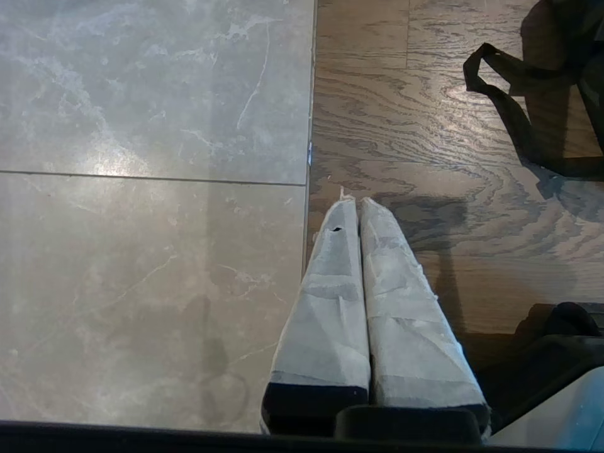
depth of point (57, 174)	0.579 metres.
deeper of point (114, 253) and point (533, 369)	Point (114, 253).
point (181, 364) depth value	0.575 metres.
viewer distance to point (80, 290)	0.584 metres.
point (525, 205) distance from point (80, 290)	0.632 metres.
range to point (488, 283)	0.542 metres.
distance camera to point (525, 205)	0.533 metres.
